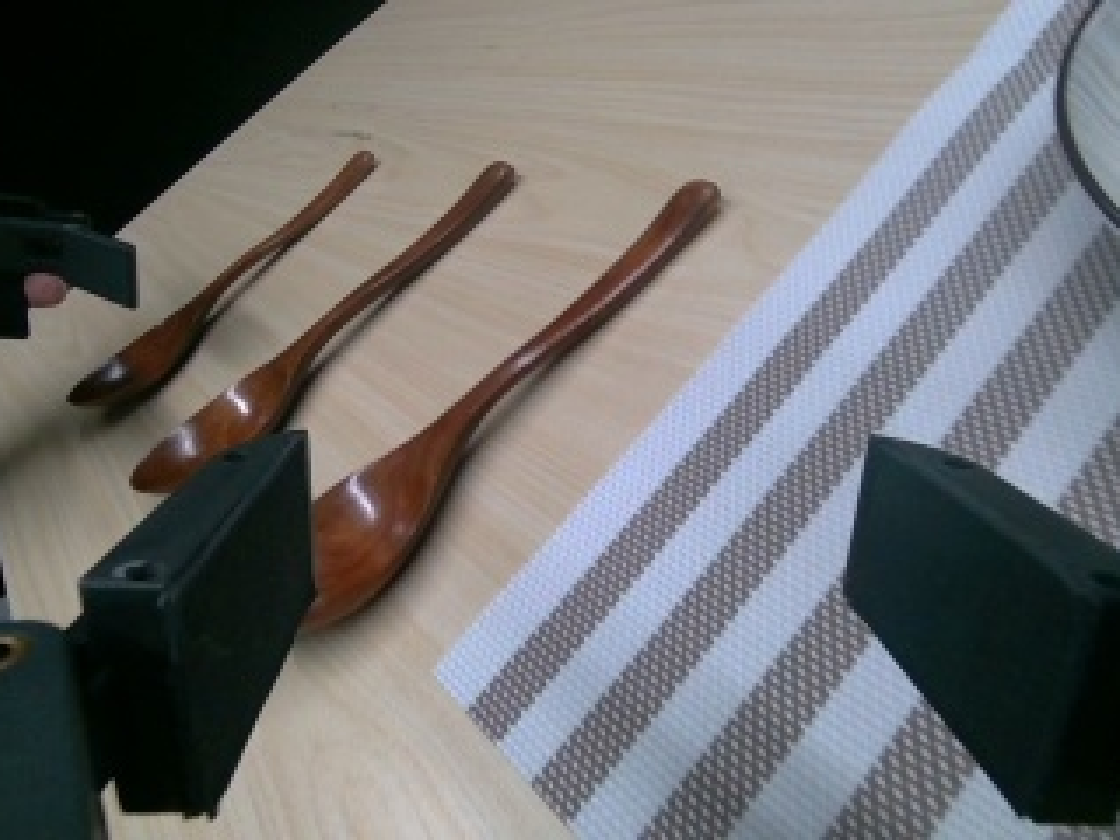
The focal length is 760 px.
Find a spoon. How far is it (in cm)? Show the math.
Location: (243, 411)
Opposite edges: (147, 492), (504, 194)
Size in the image = sqrt((504 - 147)^2 + (492 - 194)^2) = 465 px
Physical size ≈ 17.0 cm
Depth = focal length * physical size / size in the image = 760 * 17.0 / 465 = 27.8 cm
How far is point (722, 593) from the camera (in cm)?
15.1
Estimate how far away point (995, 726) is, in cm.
7.2
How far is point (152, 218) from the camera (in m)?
0.521
